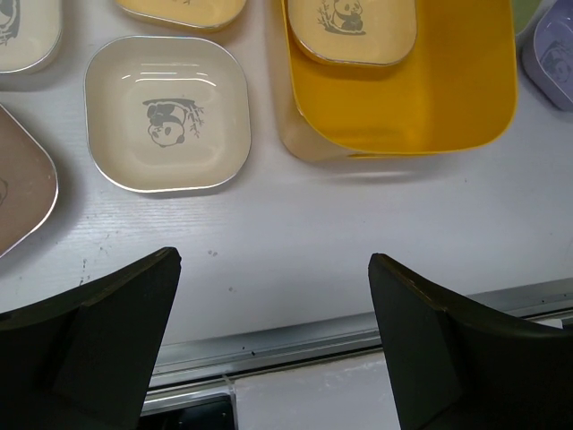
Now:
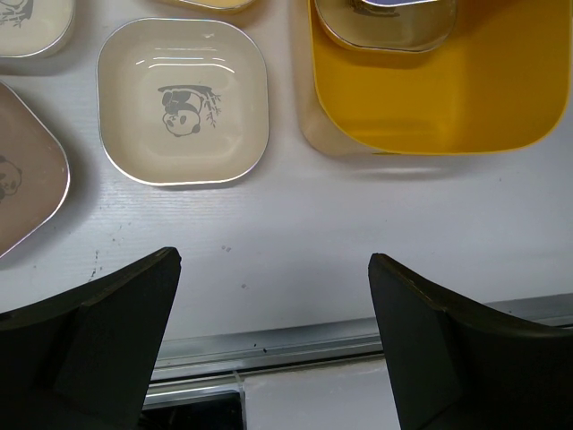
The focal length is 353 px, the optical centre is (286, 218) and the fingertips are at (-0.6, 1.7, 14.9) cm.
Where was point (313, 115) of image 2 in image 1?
[292, 123]
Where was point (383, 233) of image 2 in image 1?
[362, 235]
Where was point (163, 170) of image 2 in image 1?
[150, 178]
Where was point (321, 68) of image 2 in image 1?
[299, 80]
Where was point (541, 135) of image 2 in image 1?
[498, 133]
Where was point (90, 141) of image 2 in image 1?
[77, 152]
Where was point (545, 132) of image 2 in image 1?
[501, 130]
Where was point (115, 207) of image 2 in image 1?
[103, 216]
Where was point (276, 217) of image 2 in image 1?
[260, 221]
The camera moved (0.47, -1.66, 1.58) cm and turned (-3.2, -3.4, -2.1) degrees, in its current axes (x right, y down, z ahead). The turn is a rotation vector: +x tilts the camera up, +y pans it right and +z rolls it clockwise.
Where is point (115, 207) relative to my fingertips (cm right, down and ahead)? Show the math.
Same point in image 1: (103, 216)
Lens distortion: small
Corrected for the turn = (103, 216) rotated by (3.2, 3.4, 2.1) degrees = (129, 190)
Disparity in y = 190 - 207 = -17 px
Pixels from centre = 190 - 218 = -28 px
Depth = (focal length × move down - pixels from centre × move ahead) / disparity = (353 × (-1.66) - (-28) × 1.58) / (-17) = (-585.98 - (-44.24)) / (-17) = -541.74 / (-17) = 31.9 cm
Right of the camera = (x - centre x) × depth / focal length = (115 - 286) × 31.9 / 353 = -15.5 cm
Down from the camera = (y - centre y) × depth / focal length = (207 - 218) × 31.9 / 353 = -1.0 cm
From the fingertips = (right, down, depth) - fingertips = (-15.5, -1.0, 31.9) - (-0.6, 1.7, 14.9) = (-14.9, -2.7, 17.0) cm
Would the fingertips close on that exact spot? no
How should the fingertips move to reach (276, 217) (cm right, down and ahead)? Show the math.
Same point in image 1: (260, 221)
Lens distortion: small
Corrected for the turn = (260, 221) rotated by (3.2, 3.4, 2.1) degrees = (281, 201)
Disparity in y = 201 - 217 = -16 px
Pixels from centre = 201 - 218 = -17 px
Depth = (focal length × move down - pixels from centre × move ahead) / disparity = (353 × (-1.66) - (-17) × 1.58) / (-16) = (-585.98 - (-26.86)) / (-16) = -559.12 / (-16) = 34.9 cm
Right of the camera = (x - centre x) × depth / focal length = (276 - 286) × 34.9 / 353 = -1.0 cm
Down from the camera = (y - centre y) × depth / focal length = (217 - 218) × 34.9 / 353 = -0.1 cm
From the fingertips = (right, down, depth) - fingertips = (-1.0, -0.1, 34.9) - (-0.6, 1.7, 14.9) = (-0.4, -1.8, 20.0) cm
Would the fingertips close on that exact spot? no
